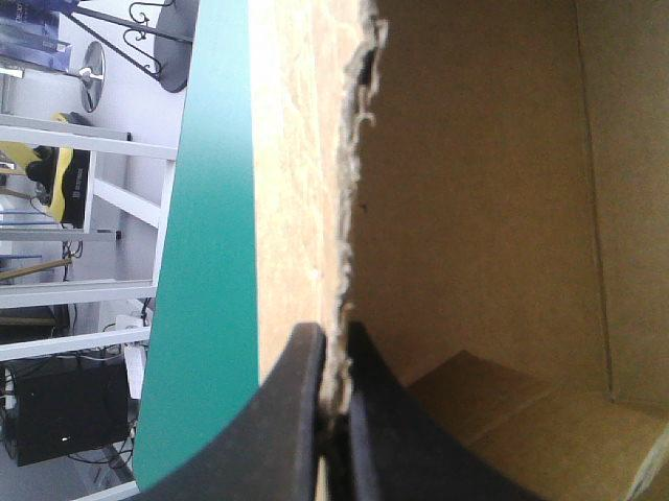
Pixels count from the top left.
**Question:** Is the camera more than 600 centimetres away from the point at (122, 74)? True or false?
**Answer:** False.

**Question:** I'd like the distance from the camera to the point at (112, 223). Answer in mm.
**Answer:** About 2647 millimetres.

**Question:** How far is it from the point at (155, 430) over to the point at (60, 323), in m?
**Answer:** About 2.889 metres.

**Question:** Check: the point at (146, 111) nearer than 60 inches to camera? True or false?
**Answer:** False.

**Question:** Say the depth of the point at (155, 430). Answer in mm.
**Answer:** About 639 millimetres.

